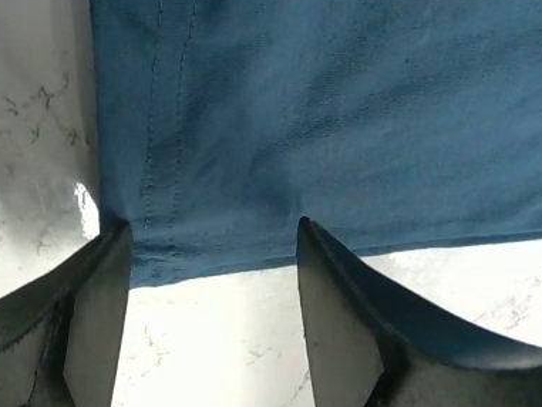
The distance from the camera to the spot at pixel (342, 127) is 14cm.
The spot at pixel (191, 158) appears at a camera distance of 14cm.
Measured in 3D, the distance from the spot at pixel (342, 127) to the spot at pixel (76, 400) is 9cm.
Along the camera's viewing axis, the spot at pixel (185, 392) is 22cm out.
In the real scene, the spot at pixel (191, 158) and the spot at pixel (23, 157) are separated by 4cm, point to point.
